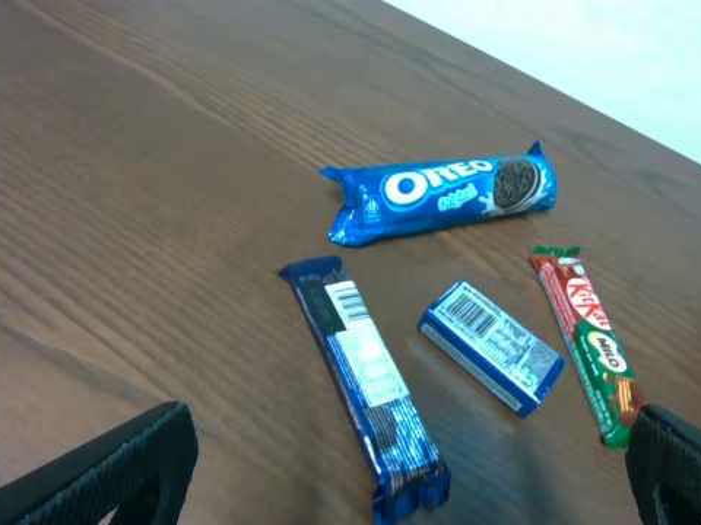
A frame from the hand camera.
Input: How much more must the gripper move forward for its fingers to be level with the blue Oreo packet at pixel (419,197)?
Output: ~217 mm.
Input: How far should the hand move laterally to line up with the blue Oreo packet at pixel (419,197)?
Output: 7 mm to the right.
